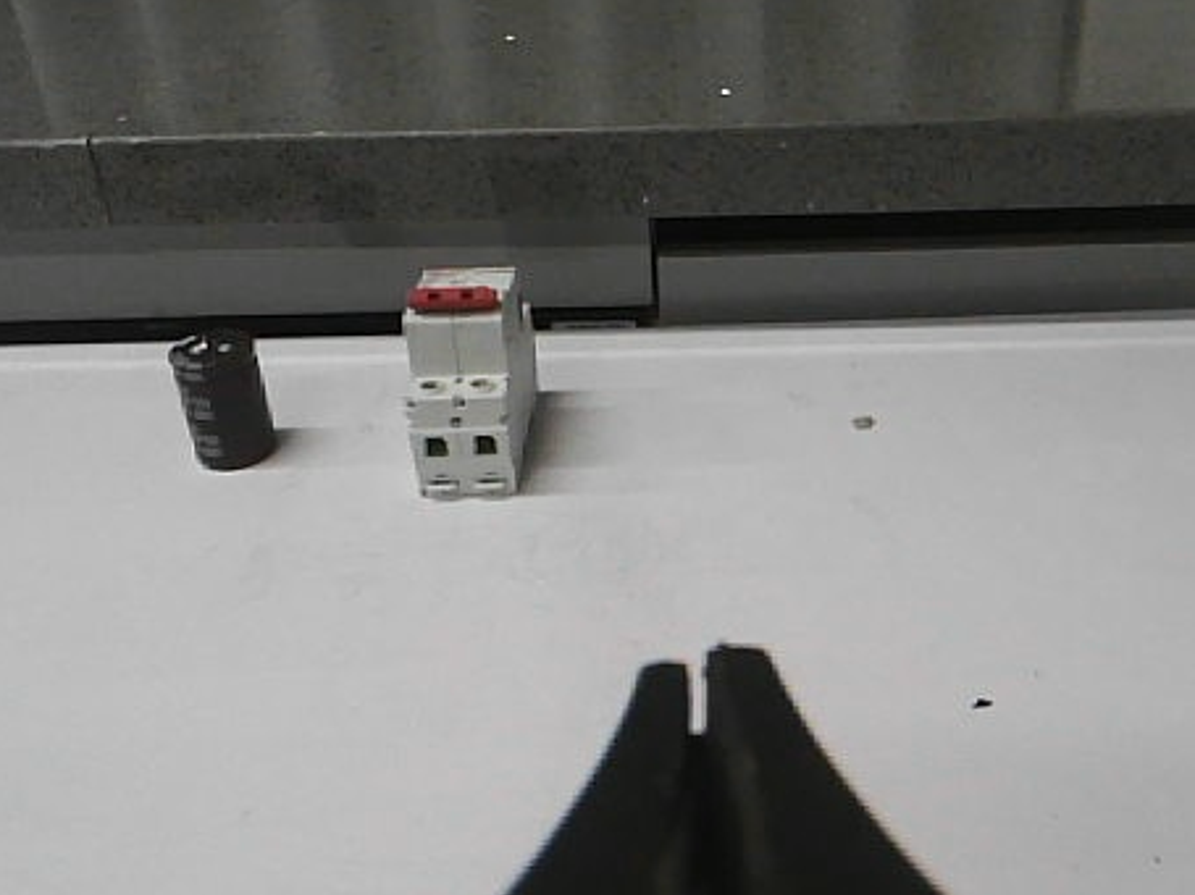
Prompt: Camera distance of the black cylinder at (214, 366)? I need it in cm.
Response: 47.4 cm from the camera.

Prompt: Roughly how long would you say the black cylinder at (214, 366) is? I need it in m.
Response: Estimated 0.051 m.

